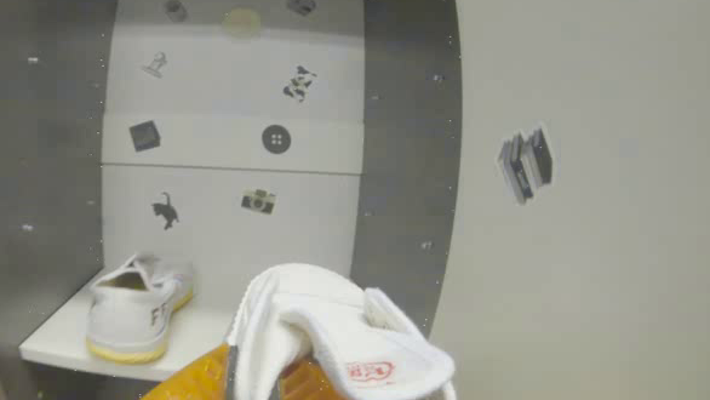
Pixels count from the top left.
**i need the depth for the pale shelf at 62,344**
Around 239 millimeters

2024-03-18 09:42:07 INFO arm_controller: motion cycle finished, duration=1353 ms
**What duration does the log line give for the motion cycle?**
1353 ms

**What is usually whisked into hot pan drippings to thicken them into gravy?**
Flour or cornstarch slurry

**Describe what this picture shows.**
A white shoe with a yellow sole sits on a pale ledge beside a panel of small pictures, with a white item and orange gripper parts in front.

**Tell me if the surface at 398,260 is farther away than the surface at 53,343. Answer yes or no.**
Yes

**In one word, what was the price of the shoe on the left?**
Unknown

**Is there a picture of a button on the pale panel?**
Yes, a dark round button picture is on the panel.

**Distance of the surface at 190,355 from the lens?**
Around 279 millimeters

